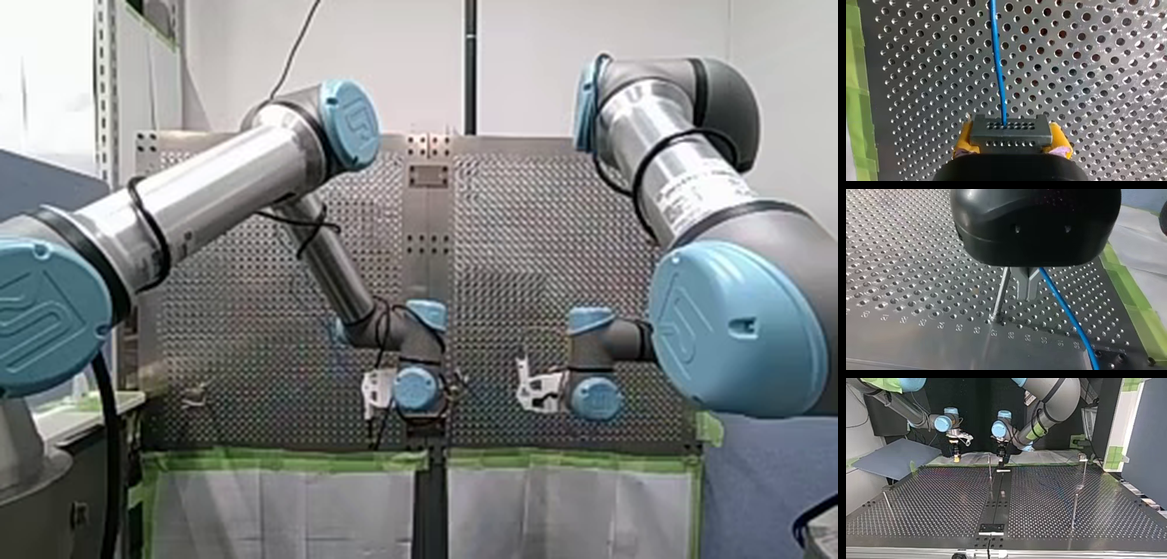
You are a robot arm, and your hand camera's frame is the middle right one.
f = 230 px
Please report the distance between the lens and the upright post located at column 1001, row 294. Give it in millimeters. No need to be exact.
254
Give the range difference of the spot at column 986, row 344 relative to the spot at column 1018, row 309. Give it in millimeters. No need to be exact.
-50
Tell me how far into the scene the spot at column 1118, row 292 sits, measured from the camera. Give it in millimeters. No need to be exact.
376
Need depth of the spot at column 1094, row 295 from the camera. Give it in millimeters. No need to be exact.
356
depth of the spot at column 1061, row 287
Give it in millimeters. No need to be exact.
355
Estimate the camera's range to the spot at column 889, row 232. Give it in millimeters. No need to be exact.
372
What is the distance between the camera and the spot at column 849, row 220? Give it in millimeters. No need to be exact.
373
